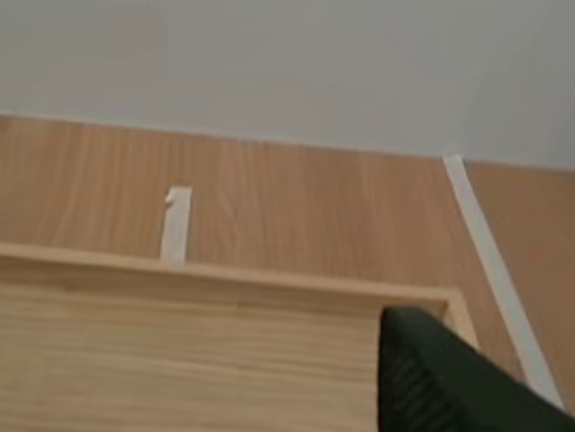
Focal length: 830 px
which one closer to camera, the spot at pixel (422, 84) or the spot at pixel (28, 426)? The spot at pixel (28, 426).
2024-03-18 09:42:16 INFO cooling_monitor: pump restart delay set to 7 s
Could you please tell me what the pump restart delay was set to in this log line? The pump restart delay was set to 7 s.
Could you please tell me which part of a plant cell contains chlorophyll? The chloroplast
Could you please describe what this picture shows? A shallow, light wooden tray sits on a wood-grain surface marked with strips of pale tape, with a pale grey area behind and a dark ridged gripper part at the lower right.
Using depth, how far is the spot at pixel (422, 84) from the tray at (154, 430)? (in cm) Around 26.5 cm.
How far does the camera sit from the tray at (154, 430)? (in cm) 31.0 cm.
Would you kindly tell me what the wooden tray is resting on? A wood-grain surface
